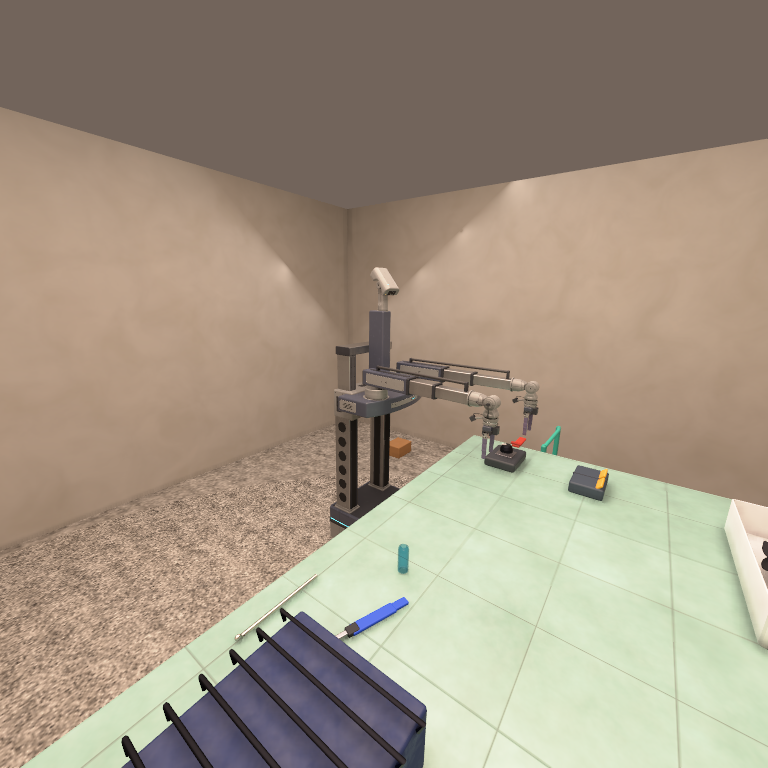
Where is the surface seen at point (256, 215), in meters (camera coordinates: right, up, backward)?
(-1.181, 1.561, -3.335)

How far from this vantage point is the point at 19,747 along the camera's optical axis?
4.287ft

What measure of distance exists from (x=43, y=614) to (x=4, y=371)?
1.412 metres

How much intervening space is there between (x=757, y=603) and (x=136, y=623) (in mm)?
2477

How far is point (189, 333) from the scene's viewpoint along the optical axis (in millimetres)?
3015

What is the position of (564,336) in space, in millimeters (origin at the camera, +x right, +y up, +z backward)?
(1561, 411, -3113)

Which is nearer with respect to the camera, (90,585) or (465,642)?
(465,642)

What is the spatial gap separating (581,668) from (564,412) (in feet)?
8.707

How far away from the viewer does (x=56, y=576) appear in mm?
2090

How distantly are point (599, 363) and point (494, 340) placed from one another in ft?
2.981

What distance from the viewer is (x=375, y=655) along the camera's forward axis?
890 millimetres

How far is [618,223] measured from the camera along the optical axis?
9.018 ft

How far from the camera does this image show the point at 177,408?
3031mm

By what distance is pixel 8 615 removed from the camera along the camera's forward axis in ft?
6.020

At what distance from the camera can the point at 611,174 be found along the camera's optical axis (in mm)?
2720

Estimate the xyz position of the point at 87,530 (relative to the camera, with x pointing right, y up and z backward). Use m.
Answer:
(-2.056, -1.016, -2.495)

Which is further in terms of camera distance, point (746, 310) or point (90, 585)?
point (746, 310)

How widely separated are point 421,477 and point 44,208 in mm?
2773

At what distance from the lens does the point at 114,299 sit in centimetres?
256.3

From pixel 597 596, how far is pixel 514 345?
2575 millimetres

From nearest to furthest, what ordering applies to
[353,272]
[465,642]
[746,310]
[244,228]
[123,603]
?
[465,642], [123,603], [746,310], [244,228], [353,272]

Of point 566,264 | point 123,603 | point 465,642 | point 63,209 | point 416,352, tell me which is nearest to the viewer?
point 465,642

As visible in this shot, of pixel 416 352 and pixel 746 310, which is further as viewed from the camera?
pixel 416 352
